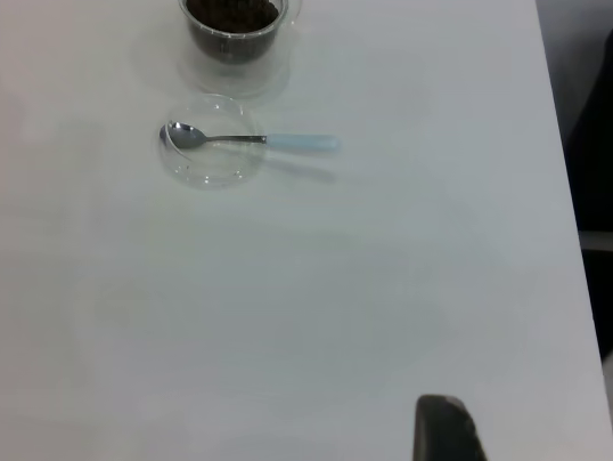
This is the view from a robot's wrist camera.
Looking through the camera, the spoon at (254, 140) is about 22.9 in away.
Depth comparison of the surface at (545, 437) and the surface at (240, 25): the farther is the surface at (240, 25).
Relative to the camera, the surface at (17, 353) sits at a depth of 18.0 in.
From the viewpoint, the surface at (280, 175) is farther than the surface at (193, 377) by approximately 4.0 in.
